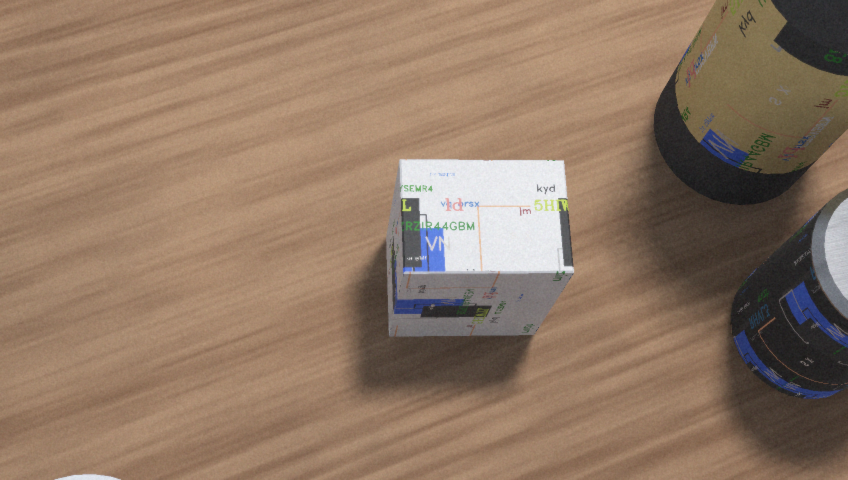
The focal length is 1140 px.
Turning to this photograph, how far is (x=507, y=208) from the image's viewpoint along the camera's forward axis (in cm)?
49.6

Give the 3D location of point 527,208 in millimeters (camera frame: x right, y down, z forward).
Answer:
(45, -14, 497)

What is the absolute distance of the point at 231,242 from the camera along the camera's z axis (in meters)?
0.579

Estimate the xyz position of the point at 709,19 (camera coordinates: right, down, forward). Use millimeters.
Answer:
(136, -105, 544)

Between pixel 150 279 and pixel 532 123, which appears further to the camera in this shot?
pixel 532 123

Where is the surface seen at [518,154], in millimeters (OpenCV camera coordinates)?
(51, -46, 613)

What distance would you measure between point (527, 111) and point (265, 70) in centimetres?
14.4

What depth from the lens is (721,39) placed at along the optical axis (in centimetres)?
52.4

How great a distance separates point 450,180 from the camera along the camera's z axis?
1.634 feet

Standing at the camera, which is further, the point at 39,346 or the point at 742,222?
the point at 742,222

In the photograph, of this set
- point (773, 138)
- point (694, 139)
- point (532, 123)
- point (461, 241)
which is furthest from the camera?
point (532, 123)

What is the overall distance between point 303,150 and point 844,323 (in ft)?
0.921

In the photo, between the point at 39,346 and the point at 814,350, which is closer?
the point at 814,350

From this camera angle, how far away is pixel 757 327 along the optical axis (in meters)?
0.552

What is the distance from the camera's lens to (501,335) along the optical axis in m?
0.575

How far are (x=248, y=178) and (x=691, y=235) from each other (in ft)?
0.770

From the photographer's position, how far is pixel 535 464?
0.553m

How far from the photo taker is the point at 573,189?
608 millimetres

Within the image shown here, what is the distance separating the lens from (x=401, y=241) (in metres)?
0.490

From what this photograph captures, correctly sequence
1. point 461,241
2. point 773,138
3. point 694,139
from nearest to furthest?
point 461,241, point 773,138, point 694,139

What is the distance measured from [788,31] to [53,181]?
1.185 feet

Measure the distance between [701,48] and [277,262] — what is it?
23.3 centimetres

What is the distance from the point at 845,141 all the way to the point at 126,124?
391mm
